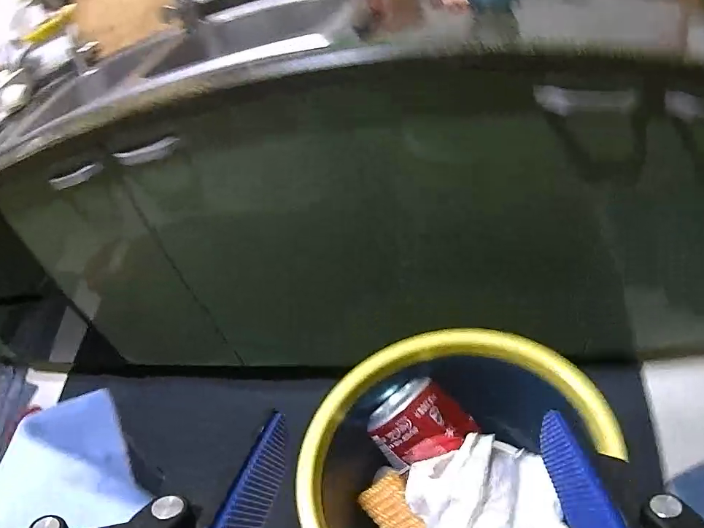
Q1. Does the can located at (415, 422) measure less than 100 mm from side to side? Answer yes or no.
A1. yes

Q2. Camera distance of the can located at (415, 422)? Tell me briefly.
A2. About 333 mm.

